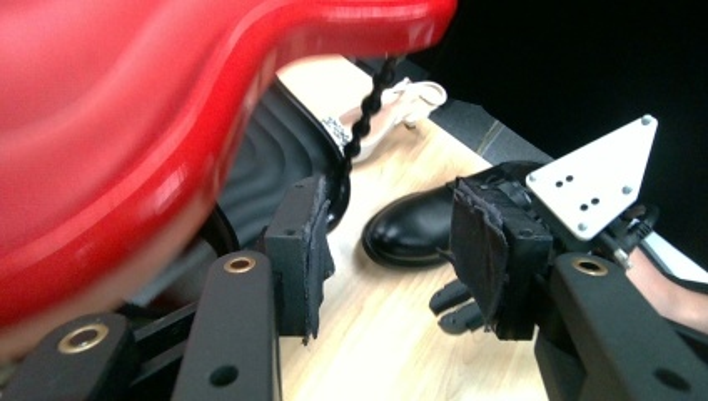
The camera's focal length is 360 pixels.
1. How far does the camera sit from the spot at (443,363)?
Roughly 0.400 m.
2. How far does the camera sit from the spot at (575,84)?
Roughly 1.130 m.
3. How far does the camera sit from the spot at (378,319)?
Roughly 0.406 m.
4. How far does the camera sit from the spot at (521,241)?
Roughly 0.076 m.
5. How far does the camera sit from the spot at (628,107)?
Roughly 1.091 m.
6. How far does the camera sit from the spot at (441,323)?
Roughly 0.268 m.
